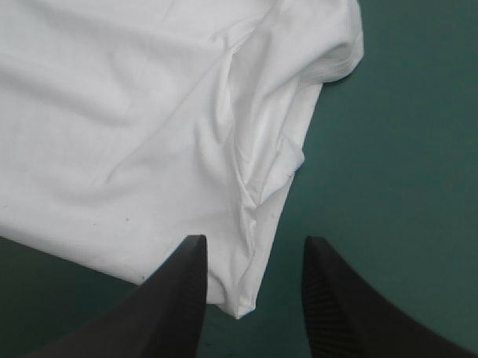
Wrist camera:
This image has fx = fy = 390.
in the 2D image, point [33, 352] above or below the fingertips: Below.
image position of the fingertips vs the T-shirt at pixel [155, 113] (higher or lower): Lower.
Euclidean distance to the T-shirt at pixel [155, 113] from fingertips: 247 mm.
